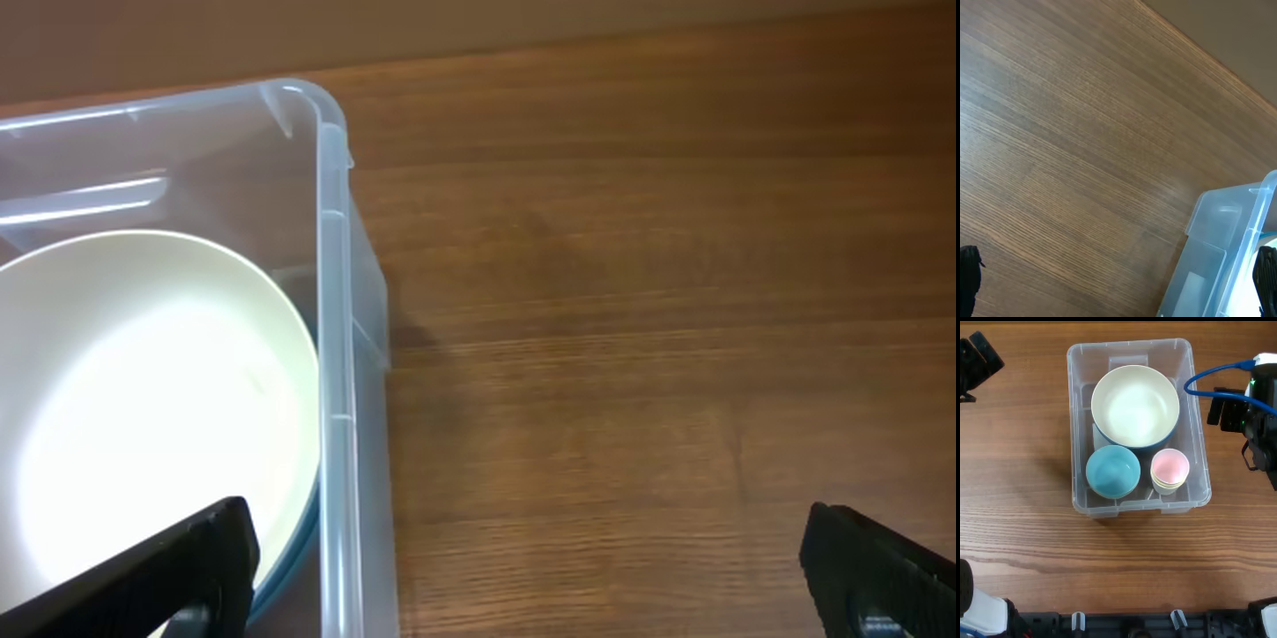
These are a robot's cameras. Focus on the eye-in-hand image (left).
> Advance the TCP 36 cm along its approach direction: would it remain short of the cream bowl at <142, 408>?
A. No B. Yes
A
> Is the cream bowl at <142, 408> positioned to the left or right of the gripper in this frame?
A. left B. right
A
